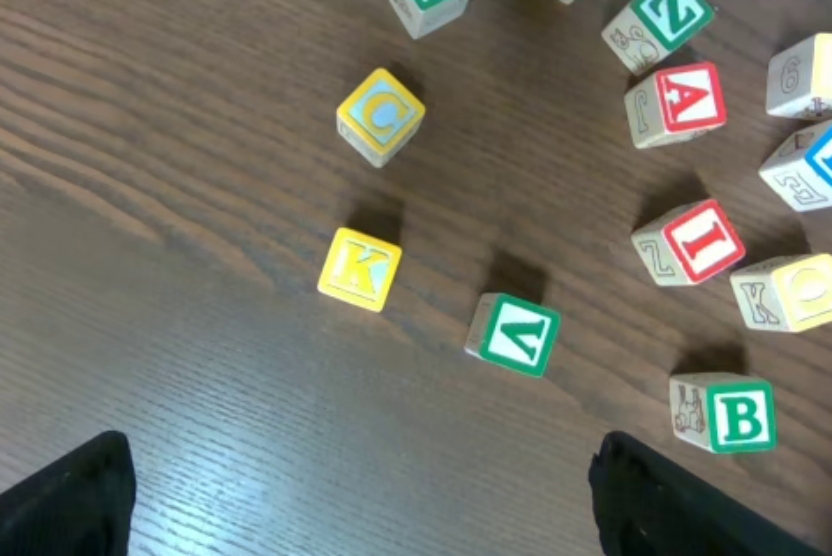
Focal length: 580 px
Operator: Planning a pinch grasp on the yellow-faced cube at (360, 269): how wide is it (cm)?
Robot: 3.0 centimeters
Operator: distance camera the yellow-faced cube at (360, 269)
(in cm)
Robot: 25.1 centimeters
